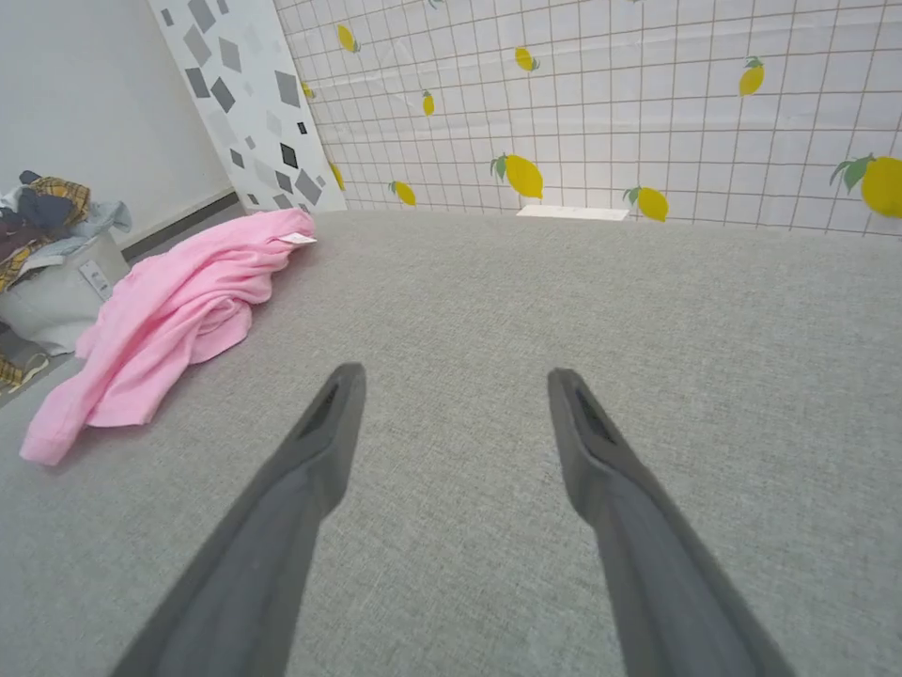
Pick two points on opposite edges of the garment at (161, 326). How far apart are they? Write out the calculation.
Real span ≈ 27.9 cm
Opposite edges: (22, 448), (295, 209)
Span in the image = sqrt((295 - 22)^2 + (448 - 209)^2) = 363 px
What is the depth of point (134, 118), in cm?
168.1
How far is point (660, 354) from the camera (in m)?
0.237
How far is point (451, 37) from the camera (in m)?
0.858
